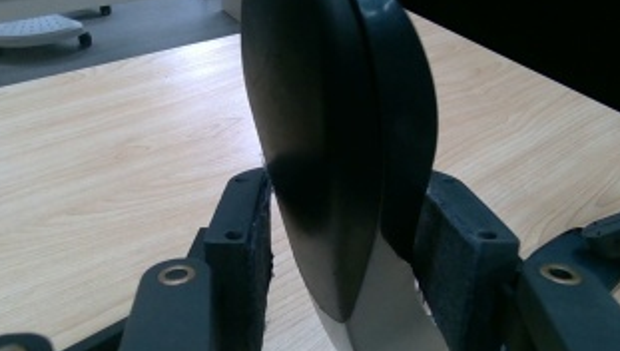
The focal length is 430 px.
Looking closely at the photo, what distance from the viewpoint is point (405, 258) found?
0.304 ft

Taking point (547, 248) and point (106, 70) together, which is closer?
point (547, 248)

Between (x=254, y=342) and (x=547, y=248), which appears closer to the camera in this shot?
(x=254, y=342)

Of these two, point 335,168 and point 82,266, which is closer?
point 335,168

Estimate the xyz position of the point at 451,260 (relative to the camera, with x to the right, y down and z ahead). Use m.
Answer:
(0.026, 0.016, 0.080)

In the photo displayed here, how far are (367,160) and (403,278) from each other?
0.033 m

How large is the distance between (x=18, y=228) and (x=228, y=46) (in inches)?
13.69

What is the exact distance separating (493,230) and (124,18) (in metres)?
2.227

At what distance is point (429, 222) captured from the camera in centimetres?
8.9

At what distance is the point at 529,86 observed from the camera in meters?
0.548

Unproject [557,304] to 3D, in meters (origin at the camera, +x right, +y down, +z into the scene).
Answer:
(0.035, 0.018, 0.061)

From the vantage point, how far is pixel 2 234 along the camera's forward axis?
31.9cm

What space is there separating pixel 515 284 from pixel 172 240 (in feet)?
0.957

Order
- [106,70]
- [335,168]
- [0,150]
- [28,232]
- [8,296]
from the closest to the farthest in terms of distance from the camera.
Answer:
[335,168]
[8,296]
[28,232]
[0,150]
[106,70]

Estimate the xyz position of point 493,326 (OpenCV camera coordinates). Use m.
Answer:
(0.032, 0.026, 0.077)

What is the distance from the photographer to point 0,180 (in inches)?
14.16

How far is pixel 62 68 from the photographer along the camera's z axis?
1624 mm

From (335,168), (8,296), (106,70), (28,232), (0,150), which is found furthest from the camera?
(106,70)

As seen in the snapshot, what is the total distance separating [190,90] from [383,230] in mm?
443

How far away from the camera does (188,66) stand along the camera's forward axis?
525 mm

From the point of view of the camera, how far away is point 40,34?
5.333ft

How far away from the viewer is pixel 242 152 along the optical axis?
412 mm

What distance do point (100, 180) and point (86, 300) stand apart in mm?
120
